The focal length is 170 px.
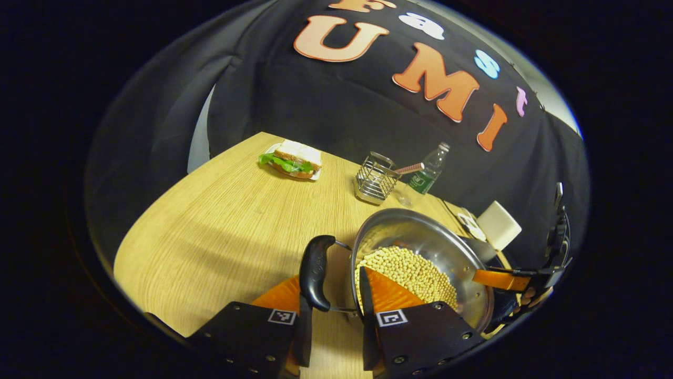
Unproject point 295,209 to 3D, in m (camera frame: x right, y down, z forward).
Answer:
(-0.066, 0.031, 0.268)

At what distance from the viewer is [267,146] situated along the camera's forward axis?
42.2 cm

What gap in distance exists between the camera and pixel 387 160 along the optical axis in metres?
0.43

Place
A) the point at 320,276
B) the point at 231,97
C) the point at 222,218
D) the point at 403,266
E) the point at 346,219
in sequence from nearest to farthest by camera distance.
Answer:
the point at 320,276 < the point at 222,218 < the point at 403,266 < the point at 346,219 < the point at 231,97

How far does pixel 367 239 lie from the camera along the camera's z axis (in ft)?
0.67

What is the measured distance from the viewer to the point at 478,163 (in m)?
0.65

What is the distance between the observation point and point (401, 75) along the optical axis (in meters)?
0.44

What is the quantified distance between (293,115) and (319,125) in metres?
0.12

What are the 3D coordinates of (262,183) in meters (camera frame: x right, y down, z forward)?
(-0.133, -0.019, 0.283)

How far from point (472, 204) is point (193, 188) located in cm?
127.2

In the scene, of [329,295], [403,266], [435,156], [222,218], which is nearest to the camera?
[329,295]

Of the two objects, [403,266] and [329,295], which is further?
[403,266]

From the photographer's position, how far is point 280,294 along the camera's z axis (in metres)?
0.09

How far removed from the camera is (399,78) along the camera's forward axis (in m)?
0.45

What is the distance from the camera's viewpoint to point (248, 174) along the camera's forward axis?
28.5cm

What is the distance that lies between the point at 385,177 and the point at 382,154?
1.129 feet

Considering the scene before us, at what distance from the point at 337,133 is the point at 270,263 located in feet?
1.90

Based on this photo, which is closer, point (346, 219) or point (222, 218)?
point (222, 218)

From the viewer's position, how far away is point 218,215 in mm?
185

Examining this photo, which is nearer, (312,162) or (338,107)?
(312,162)

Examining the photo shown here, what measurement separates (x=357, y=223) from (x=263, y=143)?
0.35m

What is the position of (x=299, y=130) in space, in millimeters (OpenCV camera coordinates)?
(-145, -276, 612)

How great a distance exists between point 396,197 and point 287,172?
1.110ft
